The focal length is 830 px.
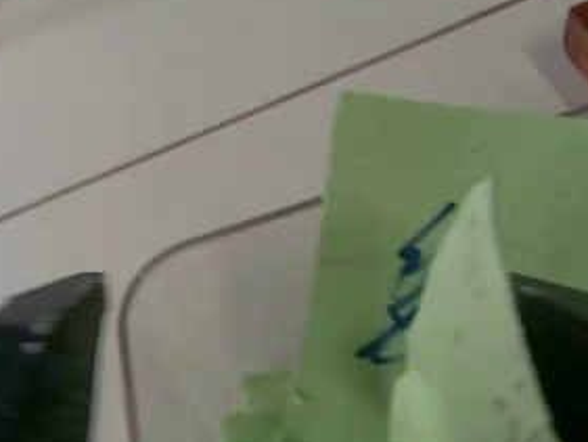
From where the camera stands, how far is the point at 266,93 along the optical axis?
0.239 m

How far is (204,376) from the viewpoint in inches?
7.08

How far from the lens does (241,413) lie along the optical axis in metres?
0.169

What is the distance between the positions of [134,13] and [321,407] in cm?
18.6

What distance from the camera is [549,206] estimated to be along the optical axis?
5.23 inches

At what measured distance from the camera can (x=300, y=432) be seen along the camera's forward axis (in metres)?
0.144

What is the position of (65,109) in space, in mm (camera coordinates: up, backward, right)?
(36, -264, -75)

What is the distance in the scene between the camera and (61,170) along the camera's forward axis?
0.808 ft

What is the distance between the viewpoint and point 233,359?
0.181 metres

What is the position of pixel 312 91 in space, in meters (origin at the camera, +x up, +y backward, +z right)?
(0.036, -0.233, 0.005)

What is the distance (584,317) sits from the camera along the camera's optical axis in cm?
7.9

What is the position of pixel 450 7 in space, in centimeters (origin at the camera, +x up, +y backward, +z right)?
(6.0, -23.8, 4.3)

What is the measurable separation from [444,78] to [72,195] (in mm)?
109

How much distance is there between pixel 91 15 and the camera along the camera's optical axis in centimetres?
29.3

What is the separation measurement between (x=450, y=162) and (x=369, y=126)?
0.048 ft
